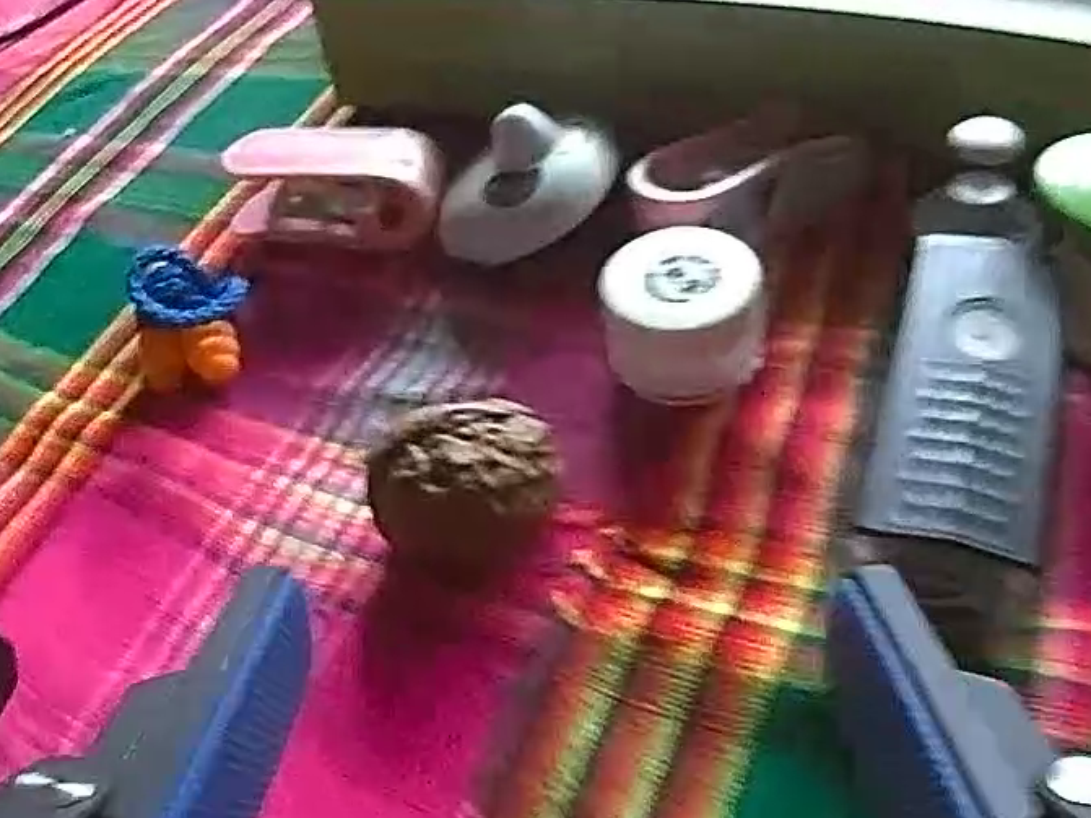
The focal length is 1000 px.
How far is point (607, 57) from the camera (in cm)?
21.9
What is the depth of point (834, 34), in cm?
19.7
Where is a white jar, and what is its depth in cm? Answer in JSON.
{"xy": [680, 301], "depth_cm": 16.4}
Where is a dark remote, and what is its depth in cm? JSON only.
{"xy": [963, 400], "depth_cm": 13.6}
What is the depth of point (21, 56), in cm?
33.8
